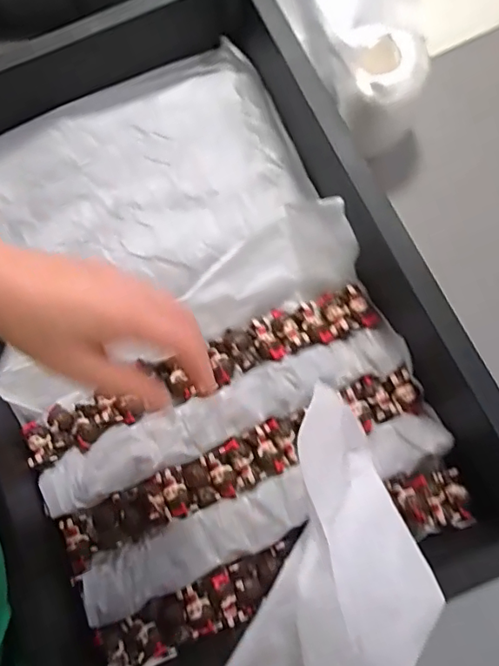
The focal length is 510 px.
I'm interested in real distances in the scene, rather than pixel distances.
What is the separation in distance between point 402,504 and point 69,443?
30.9 cm

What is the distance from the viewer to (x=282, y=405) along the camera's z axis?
48.2cm

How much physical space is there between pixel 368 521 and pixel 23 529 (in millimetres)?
304

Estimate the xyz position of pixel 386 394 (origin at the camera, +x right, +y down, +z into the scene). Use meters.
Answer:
(0.124, 0.060, 0.494)

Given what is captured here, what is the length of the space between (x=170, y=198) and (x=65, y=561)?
1.212 feet

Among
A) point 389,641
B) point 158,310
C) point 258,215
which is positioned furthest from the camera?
point 258,215

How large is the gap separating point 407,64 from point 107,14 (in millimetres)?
291

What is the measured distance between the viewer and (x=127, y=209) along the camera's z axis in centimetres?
52.8

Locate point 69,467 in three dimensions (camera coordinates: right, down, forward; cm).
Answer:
(-17.0, 12.8, 45.9)

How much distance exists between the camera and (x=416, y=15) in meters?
0.624

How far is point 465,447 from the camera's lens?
475 mm

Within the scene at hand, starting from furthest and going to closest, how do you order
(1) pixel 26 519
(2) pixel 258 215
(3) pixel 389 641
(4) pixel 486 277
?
(4) pixel 486 277 > (2) pixel 258 215 > (1) pixel 26 519 > (3) pixel 389 641

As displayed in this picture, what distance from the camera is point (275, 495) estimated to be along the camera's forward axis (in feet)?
1.507

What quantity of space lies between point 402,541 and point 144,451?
8.89 inches

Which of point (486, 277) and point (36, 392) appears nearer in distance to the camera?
point (36, 392)

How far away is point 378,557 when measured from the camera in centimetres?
36.4

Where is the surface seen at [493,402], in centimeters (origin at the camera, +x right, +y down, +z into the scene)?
(20.5, 6.2, 46.6)

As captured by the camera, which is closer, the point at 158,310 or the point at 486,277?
the point at 158,310

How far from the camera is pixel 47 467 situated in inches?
18.09

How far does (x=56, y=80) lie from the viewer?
0.519 metres

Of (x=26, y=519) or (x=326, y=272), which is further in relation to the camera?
(x=326, y=272)

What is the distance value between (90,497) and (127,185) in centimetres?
31.8

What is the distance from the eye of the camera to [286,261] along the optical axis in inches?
19.85
